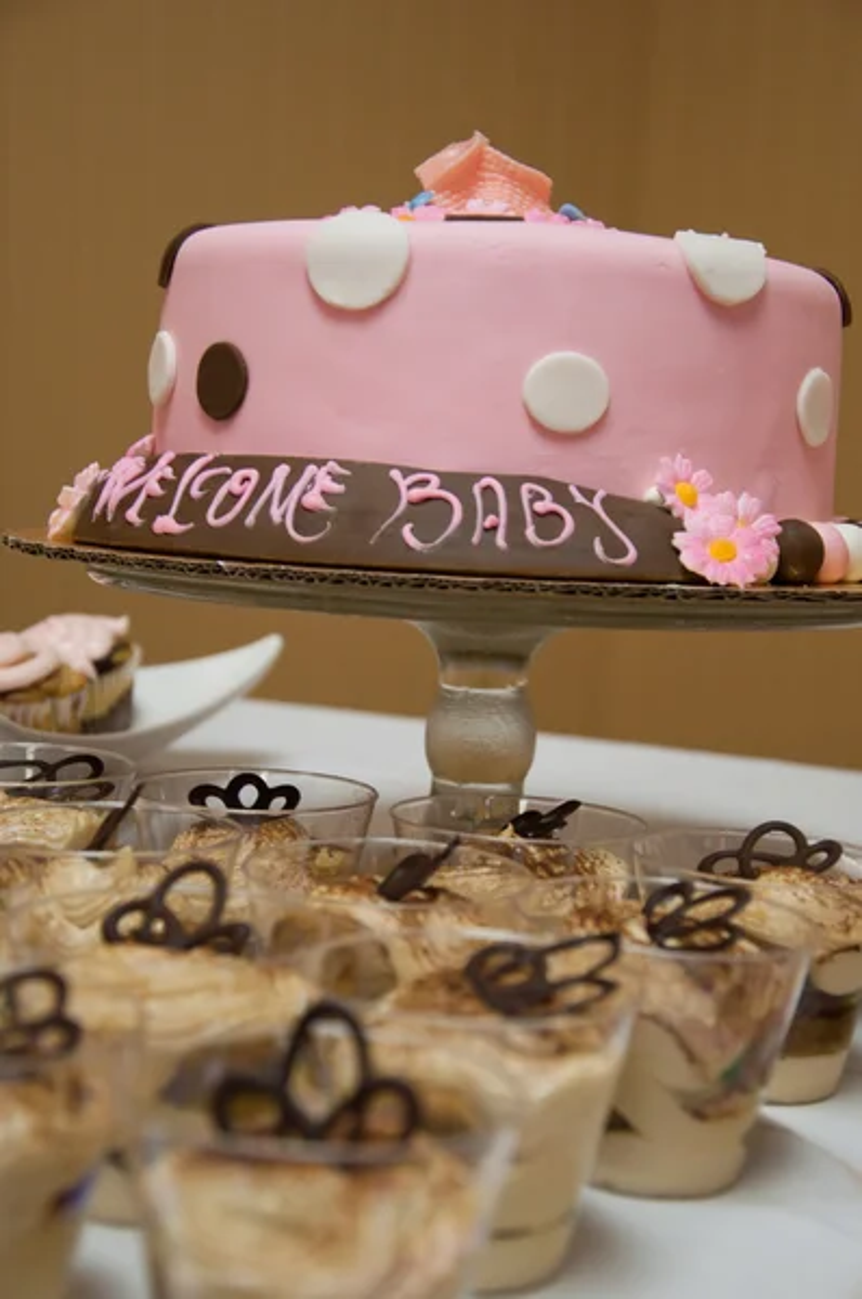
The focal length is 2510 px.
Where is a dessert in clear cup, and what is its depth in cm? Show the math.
Pixel: (325, 1168)
Edge pixels: (148, 1211), (507, 1124)
Span in the image = √((507 − 148)² + (1211 − 1124)²) = 369 px
Actual span ≈ 7.1 cm
Depth = focal length × actual span / span in the image = 2510 × 7.1 / 369 = 48.3 cm
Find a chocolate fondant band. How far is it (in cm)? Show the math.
Pixel: (377, 518)
Edge pixels: (87, 496), (672, 535)
Span in the image = √((672 − 87)² + (535 − 496)²) = 586 px
Actual span ≈ 17.0 cm
Depth = focal length × actual span / span in the image = 2510 × 17.0 / 586 = 72.8 cm
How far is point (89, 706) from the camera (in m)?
1.011
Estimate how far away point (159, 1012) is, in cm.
53.6
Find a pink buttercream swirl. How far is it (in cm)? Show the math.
Pixel: (76, 639)
Edge pixels: (22, 639), (126, 635)
Span in the image = √((126 − 22)² + (639 − 635)²) = 104 px
Actual span ≈ 4.3 cm
Depth = focal length × actual span / span in the image = 2510 × 4.3 / 104 = 103.8 cm
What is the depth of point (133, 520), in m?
0.766
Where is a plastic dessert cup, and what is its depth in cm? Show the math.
Pixel: (520, 1055)
Edge pixels: (447, 934), (564, 1258)
Span in the image = √((564 − 447)² + (1258 − 934)²) = 344 px
Actual span ≈ 7.5 cm
Depth = focal length × actual span / span in the image = 2510 × 7.5 / 344 = 54.7 cm
